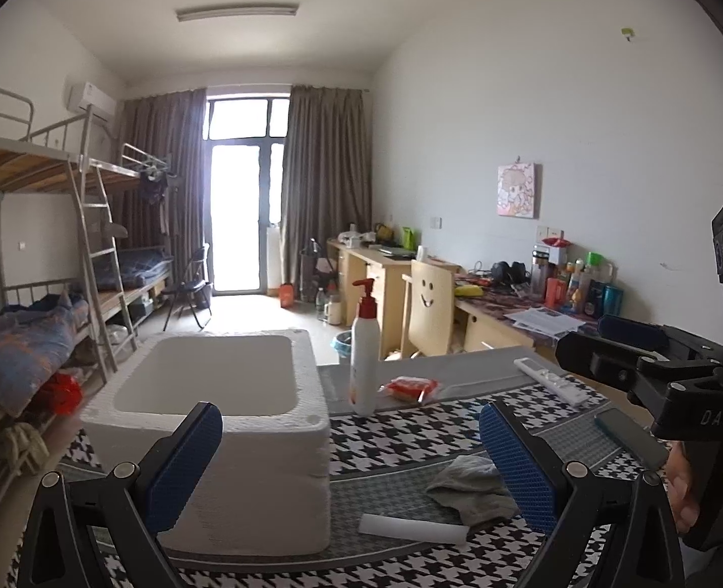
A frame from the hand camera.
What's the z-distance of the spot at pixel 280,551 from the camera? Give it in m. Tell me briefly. About 0.20m from the camera.
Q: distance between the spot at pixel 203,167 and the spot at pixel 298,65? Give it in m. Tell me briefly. approx 1.82m
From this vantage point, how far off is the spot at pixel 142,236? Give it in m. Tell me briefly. Roughly 3.13m from the viewpoint.
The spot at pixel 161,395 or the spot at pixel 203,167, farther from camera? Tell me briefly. The spot at pixel 203,167, by depth.
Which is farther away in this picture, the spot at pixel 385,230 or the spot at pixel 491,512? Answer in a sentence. The spot at pixel 385,230 is the farther one.
